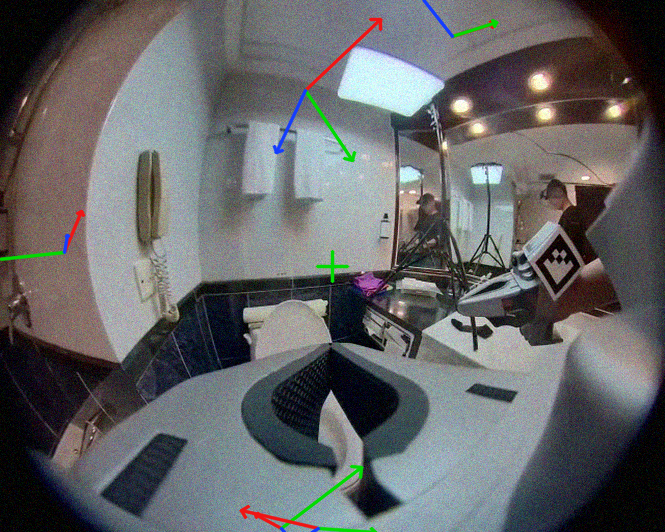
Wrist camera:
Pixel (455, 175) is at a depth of 110.1cm.
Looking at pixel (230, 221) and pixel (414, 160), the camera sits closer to pixel (230, 221).
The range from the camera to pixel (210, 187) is 58.1cm.
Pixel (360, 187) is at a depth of 88.5cm.
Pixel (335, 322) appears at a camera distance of 98.1cm.
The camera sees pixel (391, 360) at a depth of 7.7cm.
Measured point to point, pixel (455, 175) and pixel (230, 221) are 179.5cm apart.
